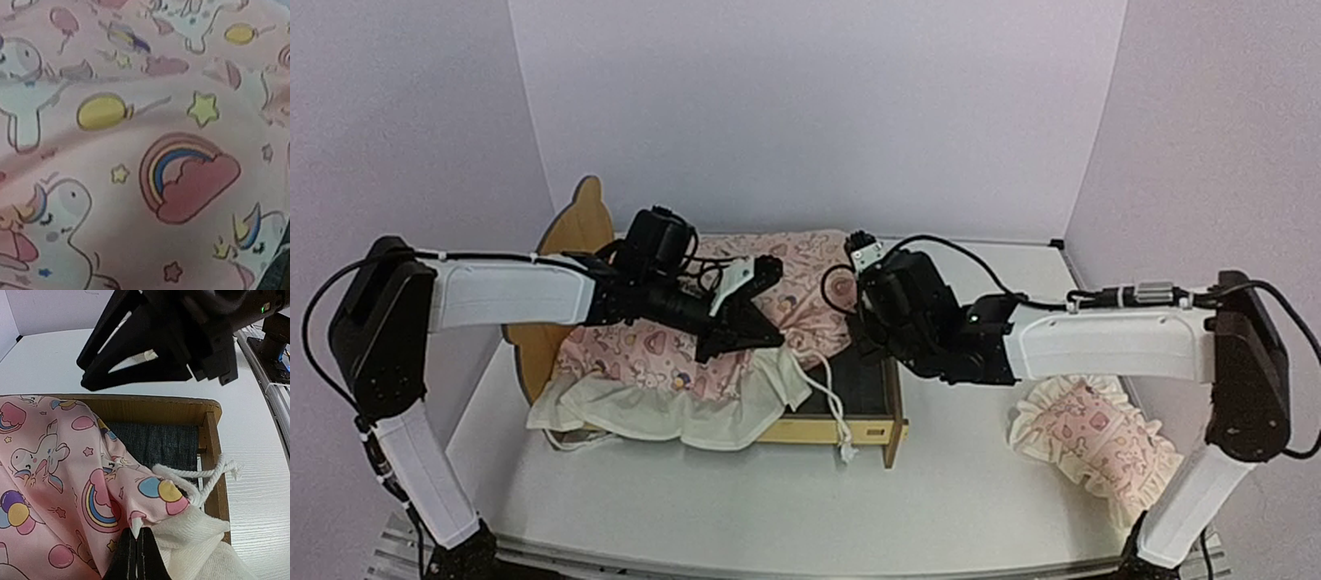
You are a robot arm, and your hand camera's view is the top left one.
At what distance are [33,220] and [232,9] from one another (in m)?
0.163

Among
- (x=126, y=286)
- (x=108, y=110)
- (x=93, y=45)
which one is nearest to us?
(x=126, y=286)

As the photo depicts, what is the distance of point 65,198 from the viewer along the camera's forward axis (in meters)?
0.143

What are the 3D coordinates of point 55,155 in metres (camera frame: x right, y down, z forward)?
(-0.030, 0.003, 0.145)

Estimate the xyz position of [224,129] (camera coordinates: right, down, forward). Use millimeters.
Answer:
(28, -6, 154)

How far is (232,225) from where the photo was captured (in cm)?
14.0

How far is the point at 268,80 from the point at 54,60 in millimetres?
99

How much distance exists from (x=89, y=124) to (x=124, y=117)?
12 mm

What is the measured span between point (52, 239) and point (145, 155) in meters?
0.041

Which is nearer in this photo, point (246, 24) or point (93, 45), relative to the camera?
point (93, 45)

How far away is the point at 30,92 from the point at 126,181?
0.045 m

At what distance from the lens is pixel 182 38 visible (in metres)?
0.233

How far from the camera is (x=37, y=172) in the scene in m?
0.144

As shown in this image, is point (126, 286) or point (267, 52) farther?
point (267, 52)

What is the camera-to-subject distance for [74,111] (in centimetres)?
14.6

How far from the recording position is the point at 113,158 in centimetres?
14.6

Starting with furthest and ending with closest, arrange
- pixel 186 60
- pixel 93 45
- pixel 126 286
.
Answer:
pixel 186 60, pixel 93 45, pixel 126 286

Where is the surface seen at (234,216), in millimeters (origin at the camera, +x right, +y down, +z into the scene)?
(30, 24, 141)

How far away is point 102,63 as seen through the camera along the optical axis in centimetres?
17.8

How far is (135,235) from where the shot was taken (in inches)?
5.38

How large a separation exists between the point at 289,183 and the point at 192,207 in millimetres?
44

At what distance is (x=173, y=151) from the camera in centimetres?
14.8
